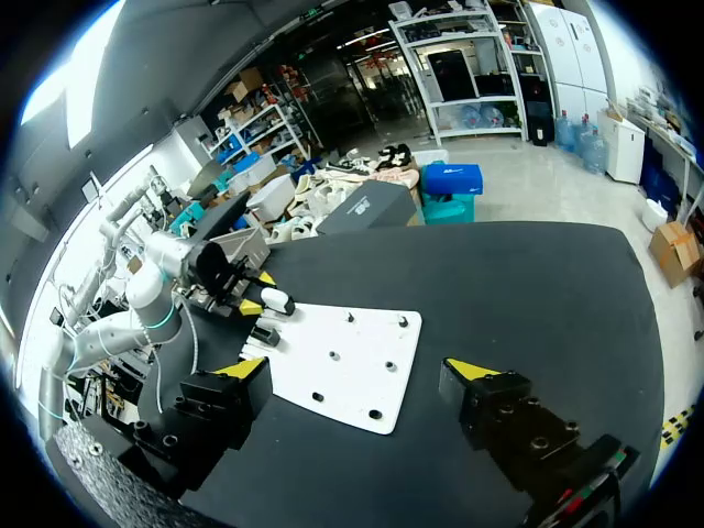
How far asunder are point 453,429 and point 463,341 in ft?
0.344

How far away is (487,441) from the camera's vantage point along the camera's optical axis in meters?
0.052

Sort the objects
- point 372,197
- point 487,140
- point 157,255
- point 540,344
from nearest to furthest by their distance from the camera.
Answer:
point 540,344 → point 157,255 → point 372,197 → point 487,140

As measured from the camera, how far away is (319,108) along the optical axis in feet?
10.288

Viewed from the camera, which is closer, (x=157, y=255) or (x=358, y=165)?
(x=157, y=255)

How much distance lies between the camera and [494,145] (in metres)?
2.061

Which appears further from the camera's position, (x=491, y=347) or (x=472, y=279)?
(x=472, y=279)

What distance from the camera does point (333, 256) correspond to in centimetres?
46.0

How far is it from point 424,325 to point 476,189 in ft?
3.685

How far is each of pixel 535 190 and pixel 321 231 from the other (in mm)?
1753

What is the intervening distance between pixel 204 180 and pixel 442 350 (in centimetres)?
446.1

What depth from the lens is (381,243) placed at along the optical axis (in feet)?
1.406

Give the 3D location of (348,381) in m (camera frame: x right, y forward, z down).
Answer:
(-0.011, 0.266, 0.130)

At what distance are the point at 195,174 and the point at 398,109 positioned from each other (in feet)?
13.747

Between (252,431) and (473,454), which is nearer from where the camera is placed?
(473,454)

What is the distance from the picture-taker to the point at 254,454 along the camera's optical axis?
0.237 m

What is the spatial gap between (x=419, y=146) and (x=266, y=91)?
234.4cm

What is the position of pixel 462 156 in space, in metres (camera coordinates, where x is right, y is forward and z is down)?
(1.165, 2.123, -1.319)

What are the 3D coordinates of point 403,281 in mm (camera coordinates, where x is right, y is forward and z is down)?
(70, 348, 7)

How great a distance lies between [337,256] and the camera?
17.89 inches

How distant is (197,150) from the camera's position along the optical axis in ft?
11.497

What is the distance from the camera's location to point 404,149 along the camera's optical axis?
3.883ft

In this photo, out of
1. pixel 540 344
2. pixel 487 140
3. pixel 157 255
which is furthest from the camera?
pixel 487 140
